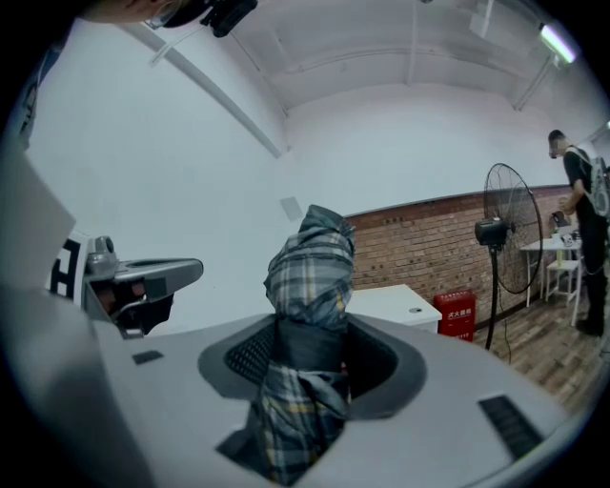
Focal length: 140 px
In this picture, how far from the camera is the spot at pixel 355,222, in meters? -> That's 1.378 meters.
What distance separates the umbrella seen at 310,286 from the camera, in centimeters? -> 9.3 centimeters, roughly.
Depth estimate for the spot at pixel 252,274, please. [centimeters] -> Around 78.2 centimeters.
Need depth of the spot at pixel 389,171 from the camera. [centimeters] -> 113.8 centimeters, roughly.
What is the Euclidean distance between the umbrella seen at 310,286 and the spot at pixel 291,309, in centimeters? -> It's about 2.0 centimeters.
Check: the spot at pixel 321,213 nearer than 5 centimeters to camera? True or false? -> False.
